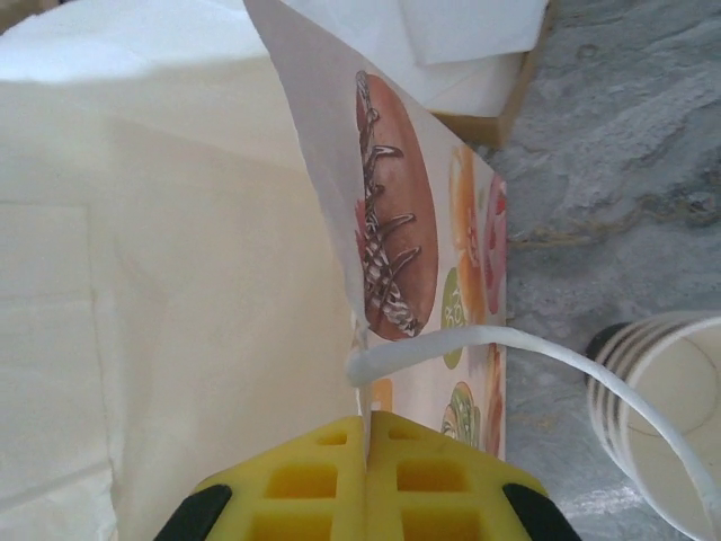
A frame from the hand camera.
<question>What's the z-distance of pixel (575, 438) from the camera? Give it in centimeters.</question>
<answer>Close to 31.5 cm.</answer>
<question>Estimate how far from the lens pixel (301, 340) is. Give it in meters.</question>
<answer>Roughly 0.317 m.</answer>
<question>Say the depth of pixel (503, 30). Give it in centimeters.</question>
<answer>Approximately 28.5 cm.</answer>
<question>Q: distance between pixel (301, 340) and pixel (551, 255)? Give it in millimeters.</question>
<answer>Just about 195 mm.</answer>
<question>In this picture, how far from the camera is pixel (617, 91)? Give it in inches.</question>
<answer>Looks like 12.6 in.</answer>
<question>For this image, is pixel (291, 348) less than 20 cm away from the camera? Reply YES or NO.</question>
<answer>NO</answer>
